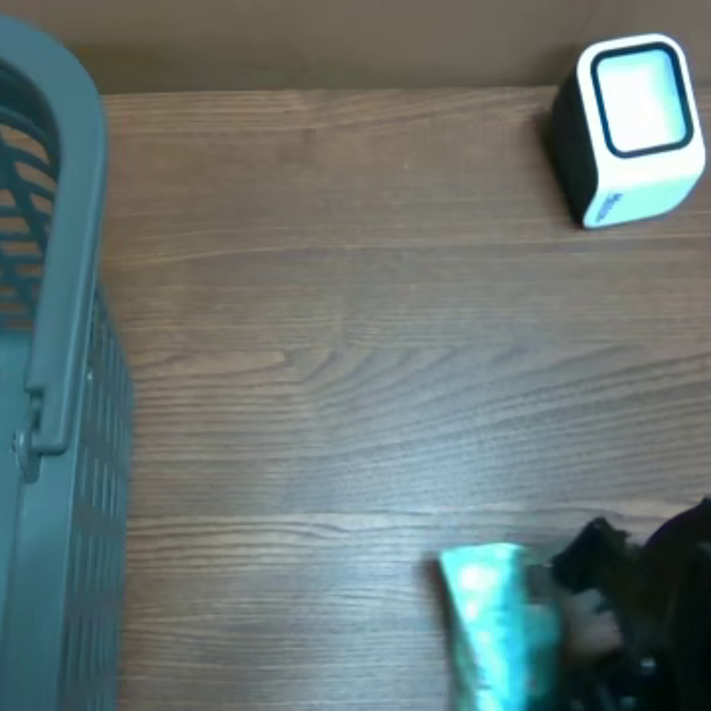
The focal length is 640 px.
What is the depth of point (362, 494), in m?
0.460
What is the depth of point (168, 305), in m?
0.509
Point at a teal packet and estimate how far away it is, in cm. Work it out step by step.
Position in the image: (506, 621)
Opposite edges: (453, 632), (559, 622)
Size in the image = √((559 − 453)² + (632 − 622)²) = 106 px
Physical size ≈ 6.7 cm
Depth = focal length × physical size ÷ size in the image = 640 × 6.7 ÷ 106 = 40.5 cm
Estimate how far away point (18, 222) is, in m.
0.370
